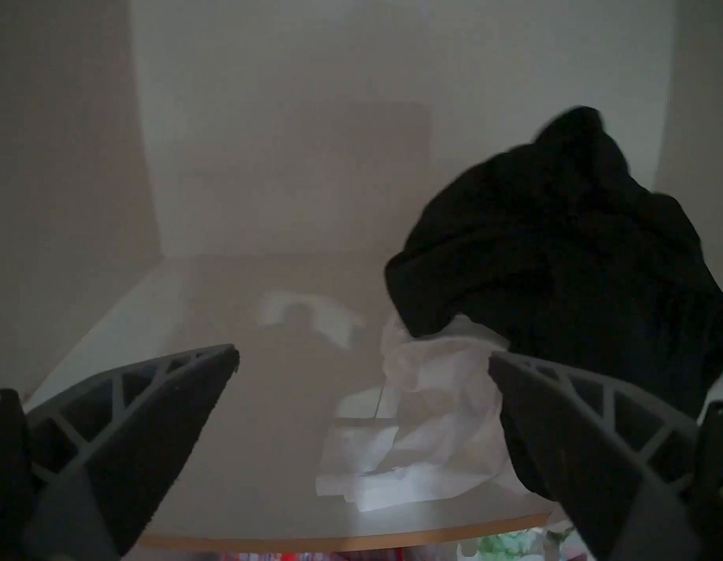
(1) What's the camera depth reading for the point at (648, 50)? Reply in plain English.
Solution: About 478 mm.
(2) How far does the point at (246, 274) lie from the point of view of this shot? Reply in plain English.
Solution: That's 584 mm.
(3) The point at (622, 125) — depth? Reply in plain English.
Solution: Maybe 538 mm.
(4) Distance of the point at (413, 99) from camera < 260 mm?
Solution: no
